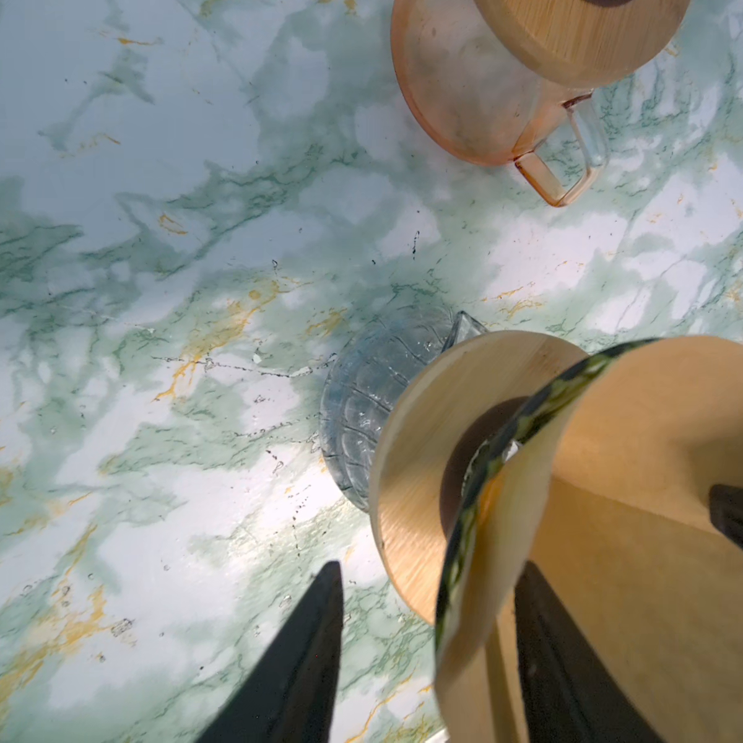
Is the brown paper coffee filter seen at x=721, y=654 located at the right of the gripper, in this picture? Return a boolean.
True
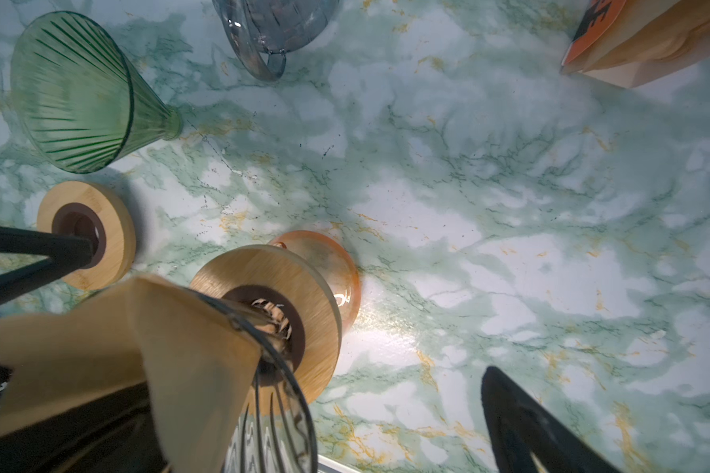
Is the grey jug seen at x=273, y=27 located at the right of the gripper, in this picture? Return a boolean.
False
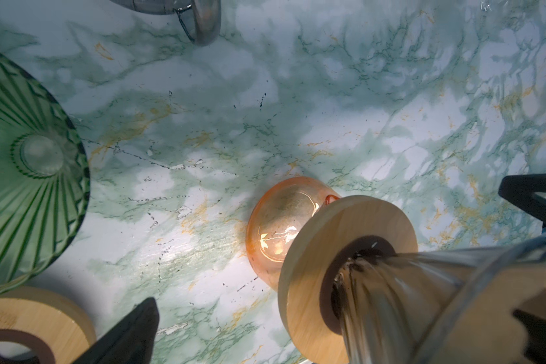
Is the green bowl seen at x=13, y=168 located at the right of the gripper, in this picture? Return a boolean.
False
